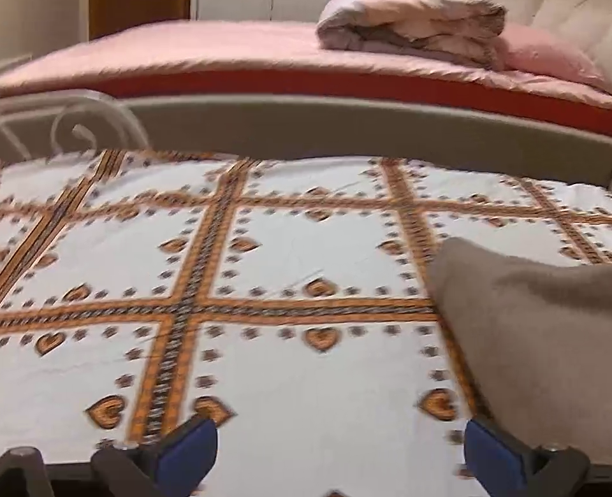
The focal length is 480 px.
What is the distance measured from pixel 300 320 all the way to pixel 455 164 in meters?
0.949

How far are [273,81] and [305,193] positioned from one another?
687 mm

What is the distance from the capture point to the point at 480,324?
0.947 ft

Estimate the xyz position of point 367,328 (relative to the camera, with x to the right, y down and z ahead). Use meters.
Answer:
(0.043, 0.056, 0.329)

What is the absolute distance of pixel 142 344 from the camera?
304mm

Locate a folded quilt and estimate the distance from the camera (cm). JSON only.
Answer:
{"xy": [412, 16], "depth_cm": 118.6}

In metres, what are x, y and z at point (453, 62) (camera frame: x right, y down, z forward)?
(0.403, -0.539, 1.229)

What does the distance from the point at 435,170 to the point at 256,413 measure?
0.469 m

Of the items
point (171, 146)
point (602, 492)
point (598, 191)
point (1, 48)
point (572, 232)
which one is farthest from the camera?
point (1, 48)

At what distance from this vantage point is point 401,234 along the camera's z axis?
45.8 centimetres

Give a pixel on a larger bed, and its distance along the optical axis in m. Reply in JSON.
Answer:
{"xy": [259, 51], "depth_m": 1.202}

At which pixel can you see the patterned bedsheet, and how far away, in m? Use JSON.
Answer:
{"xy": [291, 274], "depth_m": 0.387}

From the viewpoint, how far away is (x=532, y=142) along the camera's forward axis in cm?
114.2

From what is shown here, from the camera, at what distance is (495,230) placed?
0.479 meters

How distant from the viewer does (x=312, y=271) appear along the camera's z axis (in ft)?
1.285

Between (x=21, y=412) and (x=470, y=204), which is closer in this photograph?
(x=21, y=412)

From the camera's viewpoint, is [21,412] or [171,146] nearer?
[21,412]

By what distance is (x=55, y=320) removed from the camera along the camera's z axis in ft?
1.074

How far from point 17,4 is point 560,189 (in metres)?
3.610

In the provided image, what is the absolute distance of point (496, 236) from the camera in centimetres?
46.7
